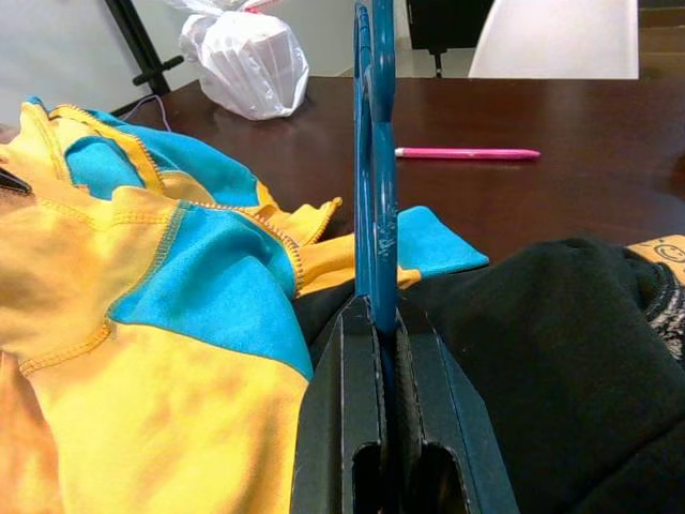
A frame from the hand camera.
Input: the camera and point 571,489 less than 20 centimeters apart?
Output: yes
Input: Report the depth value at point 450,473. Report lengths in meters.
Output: about 0.062 meters
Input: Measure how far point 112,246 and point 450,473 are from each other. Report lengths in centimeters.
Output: about 20.5 centimeters
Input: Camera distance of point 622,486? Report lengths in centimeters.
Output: about 12.1 centimeters
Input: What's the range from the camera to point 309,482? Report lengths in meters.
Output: about 0.062 meters
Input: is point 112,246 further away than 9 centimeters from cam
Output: yes
